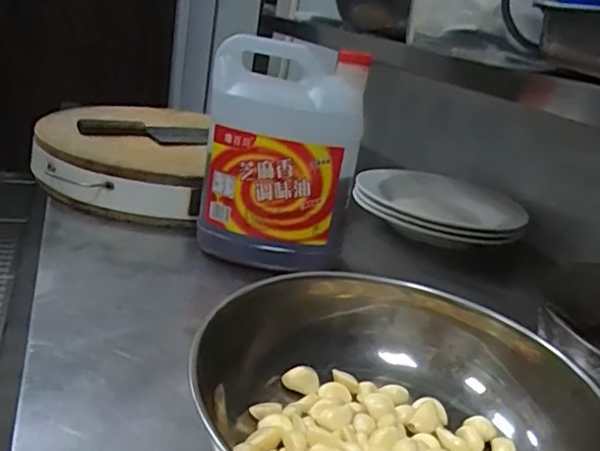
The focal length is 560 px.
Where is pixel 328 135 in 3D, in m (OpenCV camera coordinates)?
(0.036, -0.114, 0.713)

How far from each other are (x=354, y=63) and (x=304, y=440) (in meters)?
0.47

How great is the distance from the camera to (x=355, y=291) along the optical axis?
546 mm

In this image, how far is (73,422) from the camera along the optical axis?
44.9cm

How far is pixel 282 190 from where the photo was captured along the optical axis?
0.71 m

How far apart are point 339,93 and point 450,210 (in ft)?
1.60

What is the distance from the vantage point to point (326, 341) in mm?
538

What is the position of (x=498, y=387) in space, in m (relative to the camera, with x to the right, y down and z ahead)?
(0.167, 0.137, 0.476)

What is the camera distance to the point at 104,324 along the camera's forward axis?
1.876 feet

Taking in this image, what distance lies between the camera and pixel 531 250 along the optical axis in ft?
3.20

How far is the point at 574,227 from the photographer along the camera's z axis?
3.088ft

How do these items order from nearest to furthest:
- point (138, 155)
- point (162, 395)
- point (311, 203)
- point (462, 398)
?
point (162, 395) < point (462, 398) < point (311, 203) < point (138, 155)

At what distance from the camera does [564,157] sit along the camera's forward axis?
1.38 meters

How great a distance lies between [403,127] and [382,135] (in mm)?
78

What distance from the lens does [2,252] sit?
2.59m

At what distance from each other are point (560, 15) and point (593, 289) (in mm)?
360

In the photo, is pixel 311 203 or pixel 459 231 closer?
pixel 311 203

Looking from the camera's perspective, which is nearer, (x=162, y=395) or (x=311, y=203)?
(x=162, y=395)

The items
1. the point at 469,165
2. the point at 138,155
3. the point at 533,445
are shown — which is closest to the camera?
the point at 533,445

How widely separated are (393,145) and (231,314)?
1.17 m

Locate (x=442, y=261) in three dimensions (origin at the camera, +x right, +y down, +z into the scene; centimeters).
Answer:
(25.9, 6.6, 102.7)

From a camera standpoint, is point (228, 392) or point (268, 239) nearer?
point (228, 392)

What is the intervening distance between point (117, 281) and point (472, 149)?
1.06 metres
